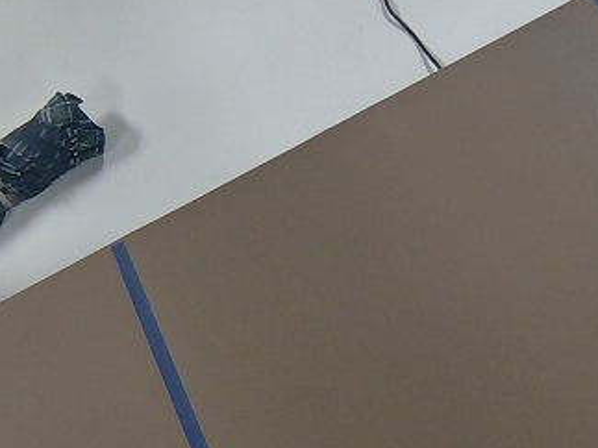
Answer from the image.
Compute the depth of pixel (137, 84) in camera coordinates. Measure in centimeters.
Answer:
Roughly 87.3 centimeters.
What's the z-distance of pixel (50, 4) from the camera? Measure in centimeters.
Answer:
Roughly 97.2 centimeters.
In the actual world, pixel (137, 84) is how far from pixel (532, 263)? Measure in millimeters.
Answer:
Roughly 478 millimeters.
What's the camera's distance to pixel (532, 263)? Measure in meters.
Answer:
Roughly 0.538 meters.
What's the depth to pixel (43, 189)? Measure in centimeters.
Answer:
Roughly 81.3 centimeters.
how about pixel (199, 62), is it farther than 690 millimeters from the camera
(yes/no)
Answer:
Yes.
